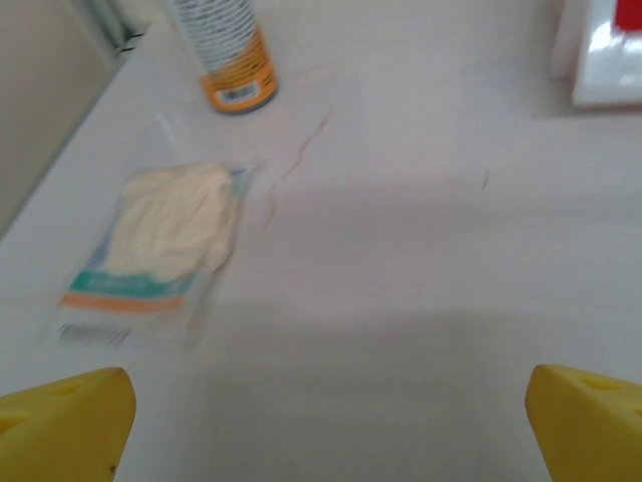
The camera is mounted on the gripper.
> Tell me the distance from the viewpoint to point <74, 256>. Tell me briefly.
23.2 cm.
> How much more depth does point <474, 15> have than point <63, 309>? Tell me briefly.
The gap is 8.9 cm.
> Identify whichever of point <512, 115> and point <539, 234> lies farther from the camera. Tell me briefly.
Point <512, 115> is deeper.
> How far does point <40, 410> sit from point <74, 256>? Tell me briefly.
I get 18.8 cm.
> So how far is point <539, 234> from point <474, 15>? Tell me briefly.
20.7 cm or so.
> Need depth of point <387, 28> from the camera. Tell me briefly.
That's 31.2 cm.
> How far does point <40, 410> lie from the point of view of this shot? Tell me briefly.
I'd say 7.1 cm.
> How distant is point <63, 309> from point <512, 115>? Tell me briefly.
That's roughly 27.2 cm.
